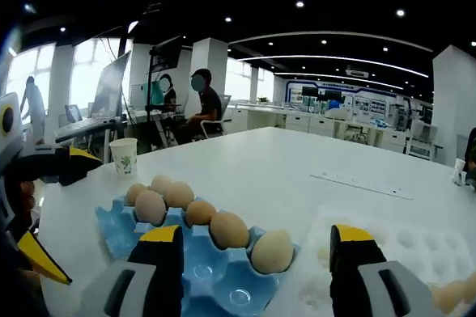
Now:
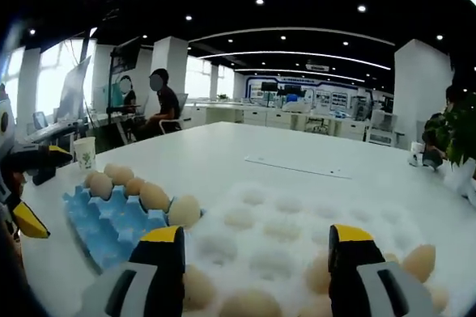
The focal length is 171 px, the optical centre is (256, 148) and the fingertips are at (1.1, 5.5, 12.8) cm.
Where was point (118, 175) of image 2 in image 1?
[173, 193]
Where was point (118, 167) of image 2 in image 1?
[170, 184]
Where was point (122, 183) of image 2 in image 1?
[180, 205]
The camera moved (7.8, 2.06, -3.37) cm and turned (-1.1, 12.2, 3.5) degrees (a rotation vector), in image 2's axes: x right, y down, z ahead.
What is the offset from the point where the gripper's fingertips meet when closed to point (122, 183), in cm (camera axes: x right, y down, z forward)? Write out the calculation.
In image 1: (180, 205)
Lens distortion: too large to triangulate
Estimated depth ≈ 20.6 cm
Right of the camera ≈ -21.1 cm
Down from the camera ≈ 5.4 cm
From the fingertips = (right, down, depth) - fingertips = (-21.1, 5.4, 20.6) - (1.1, 5.5, 12.8) = (-22.2, -0.1, 7.8) cm
Is that point where the fingertips would close? no
